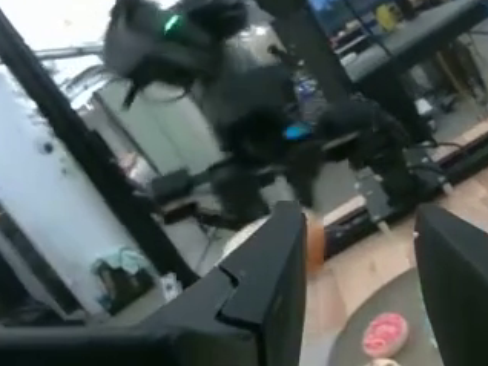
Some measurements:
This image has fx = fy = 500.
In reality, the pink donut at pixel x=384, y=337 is 0.04 m wide.
